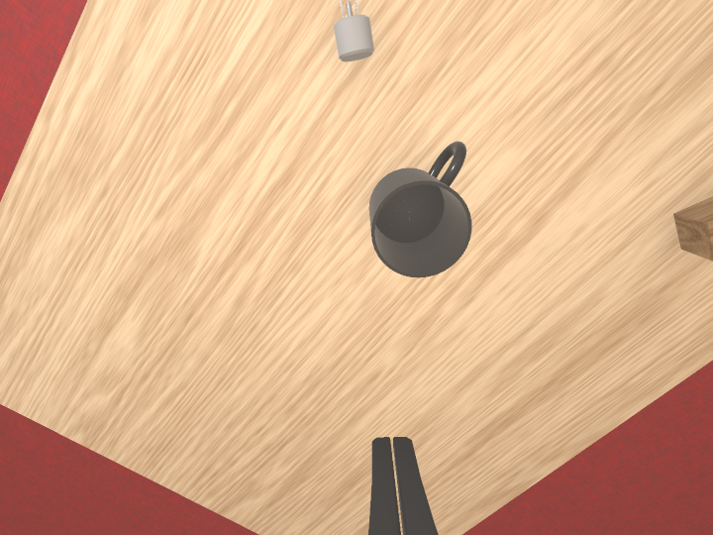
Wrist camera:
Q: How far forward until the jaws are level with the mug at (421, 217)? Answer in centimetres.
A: 29.4
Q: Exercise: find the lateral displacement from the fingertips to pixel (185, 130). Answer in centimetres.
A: left by 18.3
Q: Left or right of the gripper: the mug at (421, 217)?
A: right
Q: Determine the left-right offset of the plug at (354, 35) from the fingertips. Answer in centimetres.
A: left by 1.2
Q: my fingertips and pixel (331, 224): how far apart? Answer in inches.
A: 11.9
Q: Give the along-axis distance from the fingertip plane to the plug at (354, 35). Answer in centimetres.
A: 26.9
